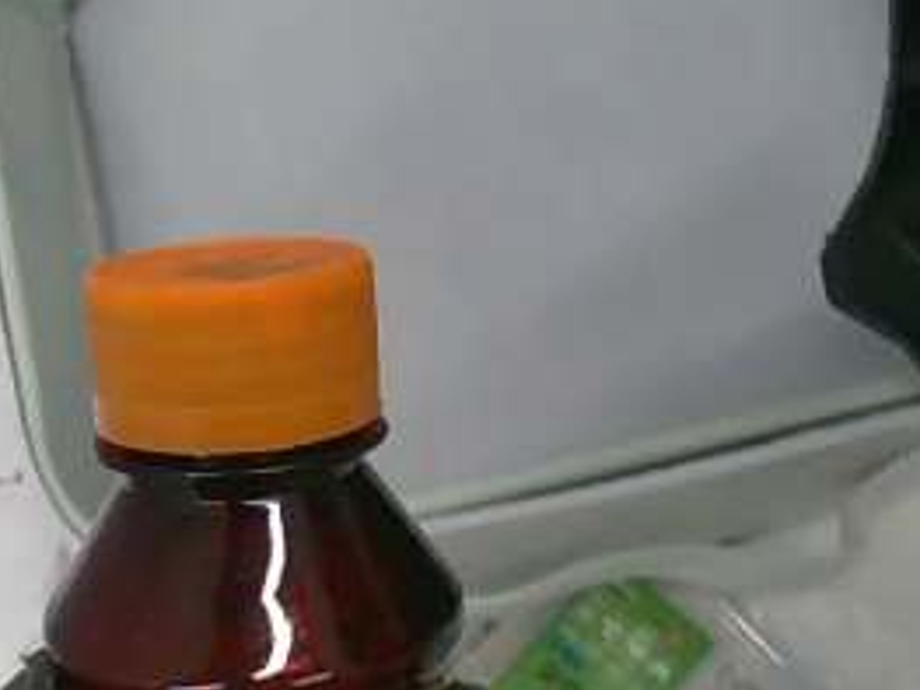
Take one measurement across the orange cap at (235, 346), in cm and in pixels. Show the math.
Real span ≈ 2.6 cm
Endpoints: (95, 357), (374, 337)
Span in the image = sqrt((374 - 95)^2 + (357 - 337)^2) = 280 px
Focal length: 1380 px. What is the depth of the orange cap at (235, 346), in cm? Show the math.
Depth = focal length * real span / span in the image = 1380 * 2.6 / 280 = 12.8 cm
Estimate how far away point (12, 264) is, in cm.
31.4
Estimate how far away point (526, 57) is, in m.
0.39
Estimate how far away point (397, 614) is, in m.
0.13
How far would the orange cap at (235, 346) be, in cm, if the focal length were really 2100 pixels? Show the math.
Depth = focal length * real span / span in the image = 2100 * 2.6 / 280 = 19.5 cm
